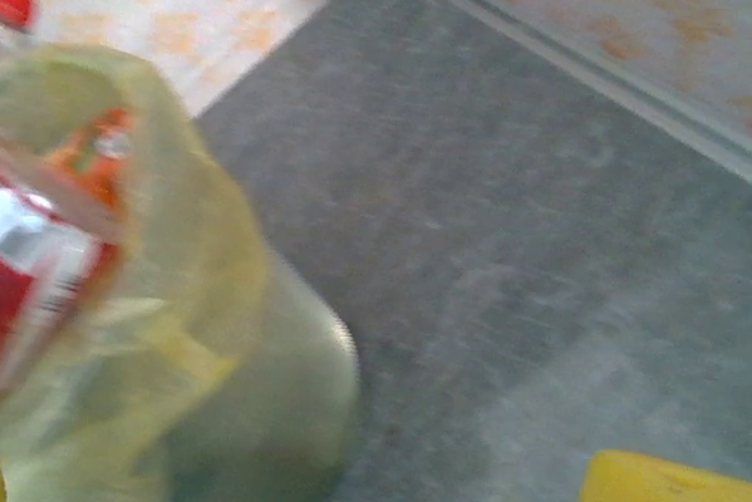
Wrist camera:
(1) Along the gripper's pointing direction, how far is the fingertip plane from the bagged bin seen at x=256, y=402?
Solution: approximately 17.3 centimetres
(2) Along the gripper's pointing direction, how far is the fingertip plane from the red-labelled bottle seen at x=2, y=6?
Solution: approximately 26.5 centimetres
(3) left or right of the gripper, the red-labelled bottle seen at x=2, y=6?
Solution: left
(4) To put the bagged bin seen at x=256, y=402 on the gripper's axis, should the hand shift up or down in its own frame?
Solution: down
